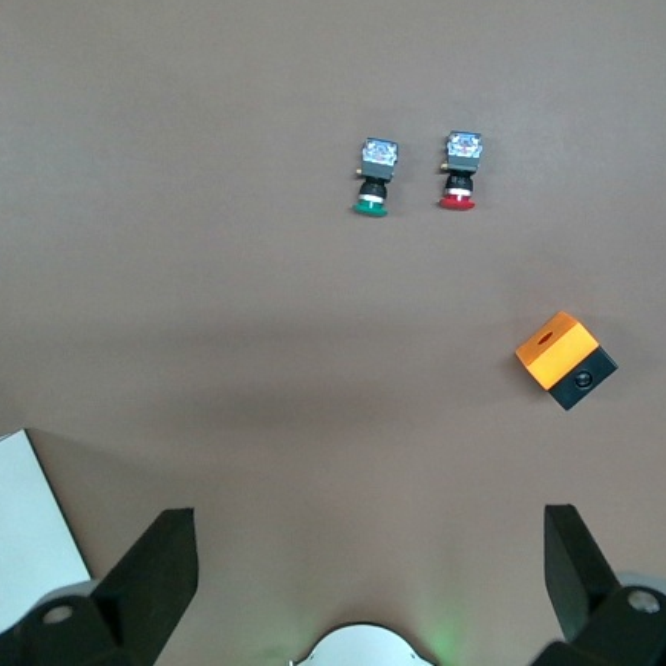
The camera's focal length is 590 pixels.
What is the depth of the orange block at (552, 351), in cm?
59.8
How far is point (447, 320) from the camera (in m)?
0.68
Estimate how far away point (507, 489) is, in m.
0.71
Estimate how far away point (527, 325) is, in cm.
68.1
